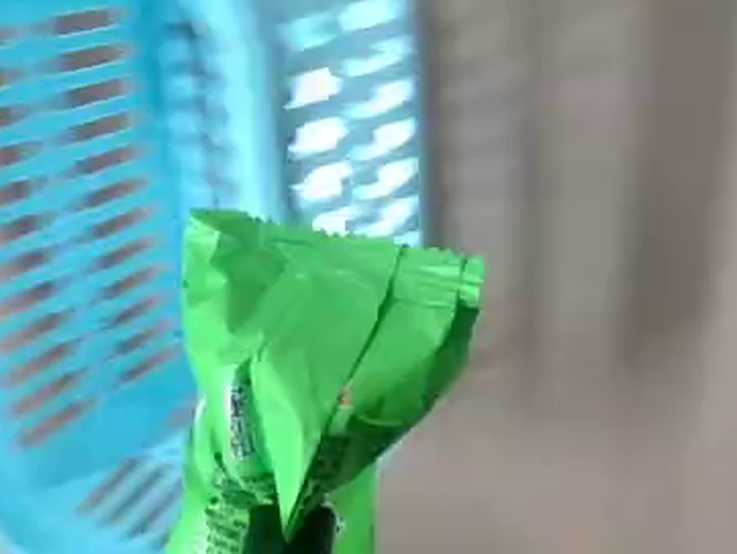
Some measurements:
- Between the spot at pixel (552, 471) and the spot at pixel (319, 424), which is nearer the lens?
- The spot at pixel (319, 424)
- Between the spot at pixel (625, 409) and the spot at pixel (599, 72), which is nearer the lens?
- The spot at pixel (599, 72)
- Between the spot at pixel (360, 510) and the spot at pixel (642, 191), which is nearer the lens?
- The spot at pixel (360, 510)
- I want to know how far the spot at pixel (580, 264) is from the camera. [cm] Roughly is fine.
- 40 centimetres
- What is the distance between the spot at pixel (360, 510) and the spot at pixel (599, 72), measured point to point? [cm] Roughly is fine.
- 27 centimetres
